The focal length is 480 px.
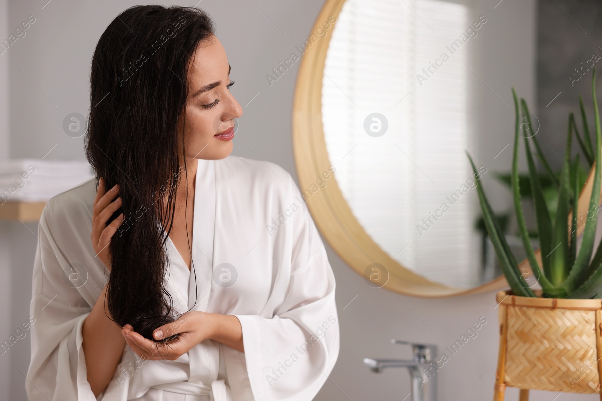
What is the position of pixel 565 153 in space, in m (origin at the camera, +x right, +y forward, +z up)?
(0.41, 0.74, 0.07)

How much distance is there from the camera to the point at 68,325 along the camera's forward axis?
691 millimetres

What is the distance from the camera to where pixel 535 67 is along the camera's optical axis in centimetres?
85

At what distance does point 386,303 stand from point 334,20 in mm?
649

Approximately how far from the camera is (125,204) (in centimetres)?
64

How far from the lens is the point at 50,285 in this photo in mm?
720

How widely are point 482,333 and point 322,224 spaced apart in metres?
0.41

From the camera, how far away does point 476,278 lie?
0.93 meters

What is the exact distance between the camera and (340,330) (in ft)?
3.71

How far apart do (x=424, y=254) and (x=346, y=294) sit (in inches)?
8.1

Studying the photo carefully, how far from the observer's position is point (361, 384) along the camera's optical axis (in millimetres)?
1087

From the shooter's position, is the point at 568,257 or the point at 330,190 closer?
the point at 568,257

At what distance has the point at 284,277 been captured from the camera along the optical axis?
72 centimetres

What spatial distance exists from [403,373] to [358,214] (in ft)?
1.21

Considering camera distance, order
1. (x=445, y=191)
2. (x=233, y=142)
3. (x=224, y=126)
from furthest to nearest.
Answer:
(x=233, y=142)
(x=445, y=191)
(x=224, y=126)

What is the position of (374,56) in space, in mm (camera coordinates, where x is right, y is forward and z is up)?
(175, 1135, 343)

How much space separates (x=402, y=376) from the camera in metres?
1.01

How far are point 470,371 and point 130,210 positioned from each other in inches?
27.0

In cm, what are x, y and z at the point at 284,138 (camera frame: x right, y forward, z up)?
(-4, 119, 16)

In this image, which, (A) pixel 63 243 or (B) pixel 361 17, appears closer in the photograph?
(A) pixel 63 243

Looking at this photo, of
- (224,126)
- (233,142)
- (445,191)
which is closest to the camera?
(224,126)

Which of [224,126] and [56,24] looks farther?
[56,24]

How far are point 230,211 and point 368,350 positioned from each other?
538 mm
